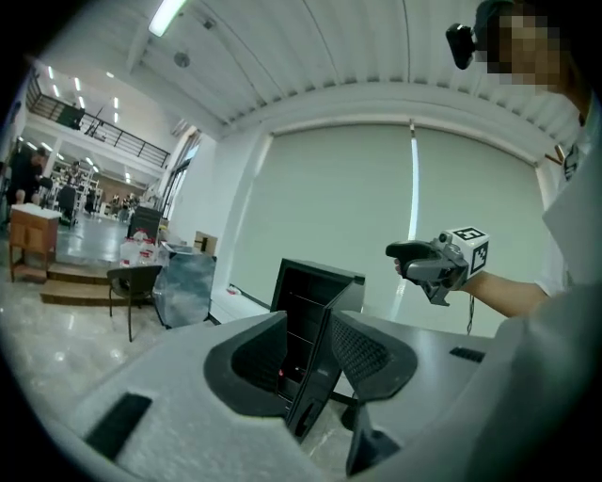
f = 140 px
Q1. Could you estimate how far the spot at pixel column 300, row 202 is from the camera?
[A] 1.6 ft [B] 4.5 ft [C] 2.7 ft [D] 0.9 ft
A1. B

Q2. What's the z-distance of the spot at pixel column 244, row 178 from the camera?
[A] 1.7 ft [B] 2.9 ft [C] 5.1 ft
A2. C

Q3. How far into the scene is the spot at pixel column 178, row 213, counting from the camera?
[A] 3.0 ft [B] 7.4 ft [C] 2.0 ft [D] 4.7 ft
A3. B

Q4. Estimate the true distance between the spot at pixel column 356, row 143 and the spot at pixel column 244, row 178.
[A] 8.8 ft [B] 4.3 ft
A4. B

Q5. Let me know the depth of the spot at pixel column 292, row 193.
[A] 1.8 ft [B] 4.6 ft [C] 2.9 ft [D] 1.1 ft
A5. B

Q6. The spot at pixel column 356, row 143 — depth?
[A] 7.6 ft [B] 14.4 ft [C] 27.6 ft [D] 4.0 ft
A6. D

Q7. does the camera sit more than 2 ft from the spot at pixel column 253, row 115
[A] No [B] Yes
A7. B

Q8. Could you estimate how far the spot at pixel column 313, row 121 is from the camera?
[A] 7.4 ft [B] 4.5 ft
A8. B

